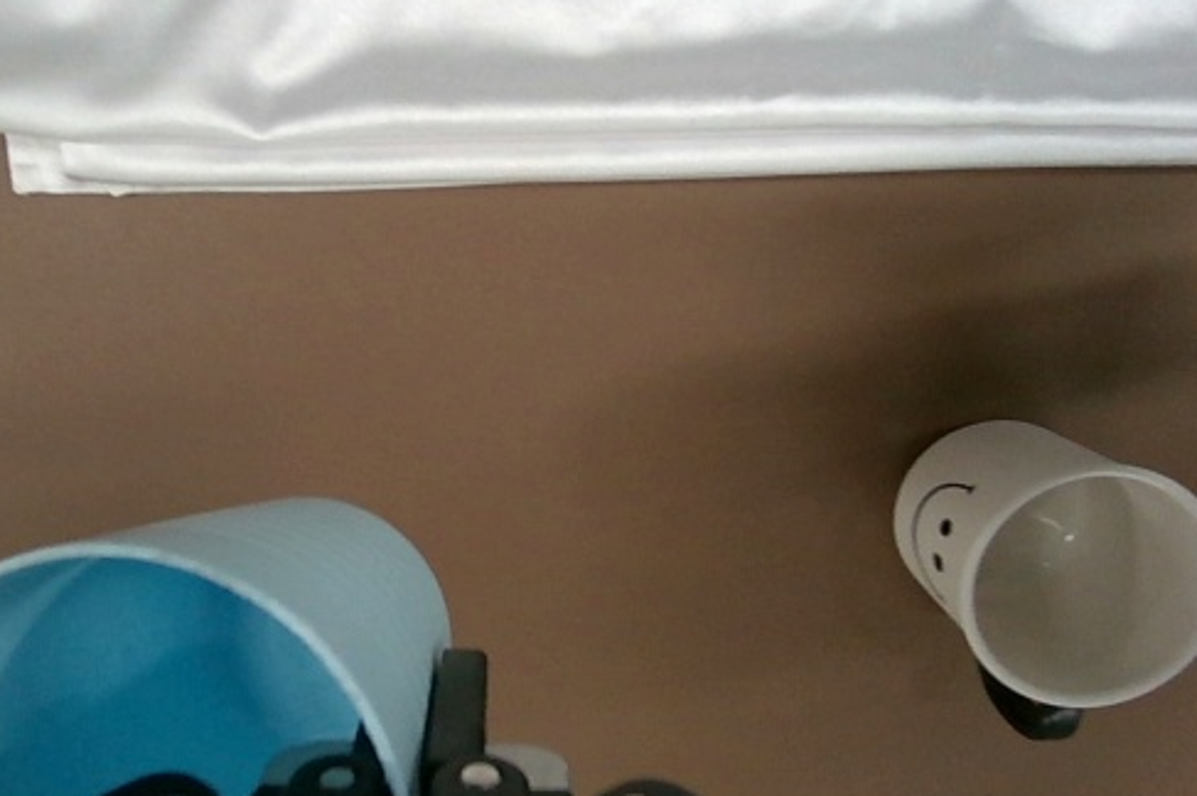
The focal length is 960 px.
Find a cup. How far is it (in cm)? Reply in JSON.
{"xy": [1077, 563], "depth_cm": 40.5}
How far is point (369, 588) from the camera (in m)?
0.15
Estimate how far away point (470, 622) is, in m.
0.45
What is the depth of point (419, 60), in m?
0.40
